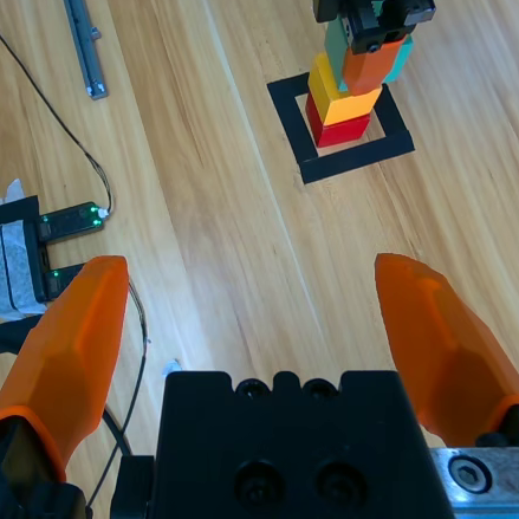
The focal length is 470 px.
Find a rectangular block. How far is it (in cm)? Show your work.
Position in the image: (337, 105)
Opposite edges: (308, 80), (370, 111)
Size in the image = √((370 - 308)² + (111 - 80)²) = 69 px
Physical size ≈ 5.3 cm
Distance = focal length × physical size / size in the image = 470 × 5.3 / 69 = 36.1 cm
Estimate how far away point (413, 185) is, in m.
0.397
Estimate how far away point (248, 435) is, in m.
0.071
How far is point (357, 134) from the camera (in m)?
0.396
